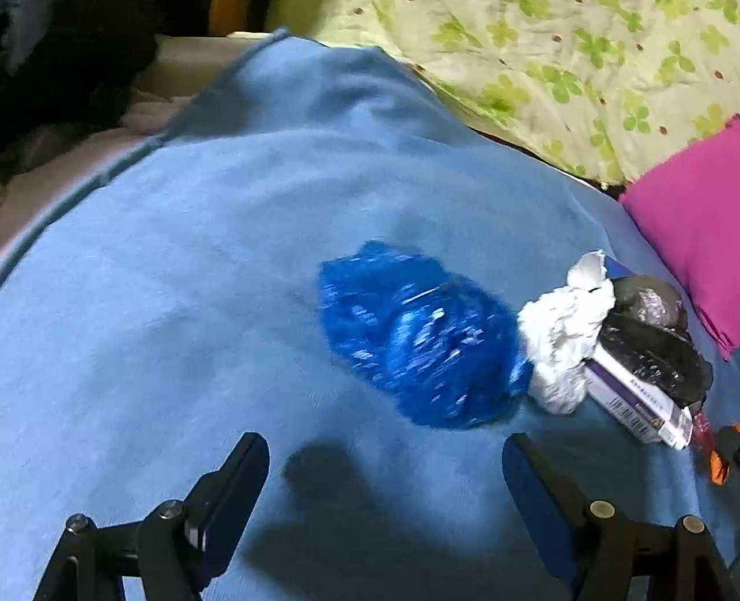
Question: Is the spot at (631, 113) or is the spot at (317, 253) the farther one from the camera? Answer in JSON.
Answer: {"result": "spot at (631, 113)"}

Question: Has the spot at (582, 529) got more than 10 centimetres of space between it and the camera? Answer in JSON.
Answer: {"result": false}

Question: How far from the camera would you say the spot at (165, 333) is? In centimetres, please. Answer in JSON.
Answer: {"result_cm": 15.3}

Question: What's the z-distance of the spot at (178, 260) from the camera? In centimetres, please. Answer in JSON.
Answer: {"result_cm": 18.6}

Question: What depth does the camera see the spot at (668, 476) at? In centimetres, please. Answer in JSON.
Answer: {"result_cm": 14.7}

Question: Give the 3D distance separating the spot at (165, 333) and the spot at (664, 286). In centimetres, please. Answer in JSON.
Answer: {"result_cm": 27.1}

Question: How much distance separates the camera from the spot at (664, 286)? In centimetres, please. Answer in JSON.
Answer: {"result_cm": 15.3}

